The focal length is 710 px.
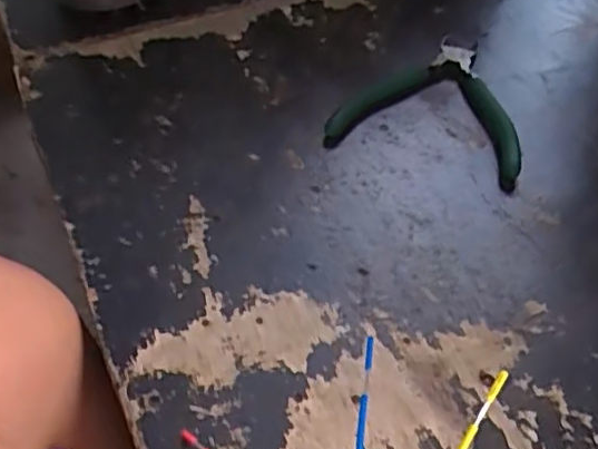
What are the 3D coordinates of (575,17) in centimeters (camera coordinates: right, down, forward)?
(20.8, -15.6, 53.9)

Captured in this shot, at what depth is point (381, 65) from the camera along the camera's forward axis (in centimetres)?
53.3

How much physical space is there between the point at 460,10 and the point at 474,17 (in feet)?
0.049

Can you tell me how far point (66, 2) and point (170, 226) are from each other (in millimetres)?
325

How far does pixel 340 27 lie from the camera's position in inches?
22.34

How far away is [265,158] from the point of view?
1.536 feet

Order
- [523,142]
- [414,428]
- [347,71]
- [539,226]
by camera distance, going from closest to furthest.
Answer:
[414,428]
[539,226]
[523,142]
[347,71]

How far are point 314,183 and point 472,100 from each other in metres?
0.141

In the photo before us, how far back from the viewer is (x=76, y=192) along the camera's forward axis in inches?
18.03

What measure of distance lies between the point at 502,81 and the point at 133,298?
307 millimetres

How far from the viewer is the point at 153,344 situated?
14.30 inches

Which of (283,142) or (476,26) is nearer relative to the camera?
(283,142)

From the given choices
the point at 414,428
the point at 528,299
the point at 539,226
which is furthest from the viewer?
the point at 539,226

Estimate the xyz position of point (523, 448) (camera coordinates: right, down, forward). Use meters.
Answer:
(0.103, 0.103, 0.326)

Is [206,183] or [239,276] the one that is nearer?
[239,276]

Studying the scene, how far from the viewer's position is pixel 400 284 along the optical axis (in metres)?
0.394

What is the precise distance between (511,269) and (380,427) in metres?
0.129

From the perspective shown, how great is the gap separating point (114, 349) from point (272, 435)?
0.308ft

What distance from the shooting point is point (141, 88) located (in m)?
0.534

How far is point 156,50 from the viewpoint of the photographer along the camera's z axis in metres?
0.572

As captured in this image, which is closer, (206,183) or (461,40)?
(206,183)

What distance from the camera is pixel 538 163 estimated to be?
1.532 feet

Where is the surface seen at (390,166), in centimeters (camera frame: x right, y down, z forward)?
(5.9, -3.7, 45.9)
